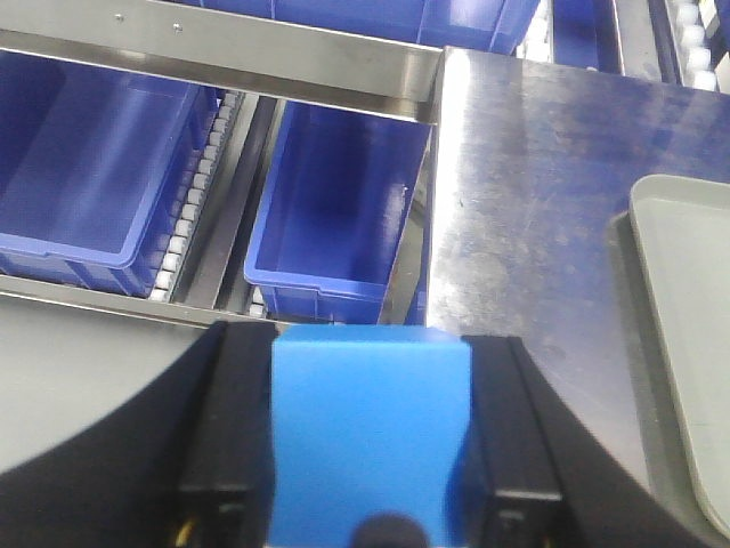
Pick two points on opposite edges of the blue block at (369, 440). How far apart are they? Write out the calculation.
Real size ≈ 3.1 cm
Opposite edges: (368, 517), (372, 326)
Size in pixels = √((372 − 368)² + (517 − 326)²) = 191 px
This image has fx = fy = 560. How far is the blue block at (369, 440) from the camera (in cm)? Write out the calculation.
Distance = focal length × real size ÷ size in pixels = 560 × 3.1 ÷ 191 = 9.1 cm
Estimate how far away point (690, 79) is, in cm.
56.6
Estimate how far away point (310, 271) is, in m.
0.971
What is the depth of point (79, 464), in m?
0.069
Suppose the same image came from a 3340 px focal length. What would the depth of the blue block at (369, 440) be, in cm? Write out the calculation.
Distance = focal length × real size ÷ size in pixels = 3340 × 3.1 ÷ 191 = 54.2 cm
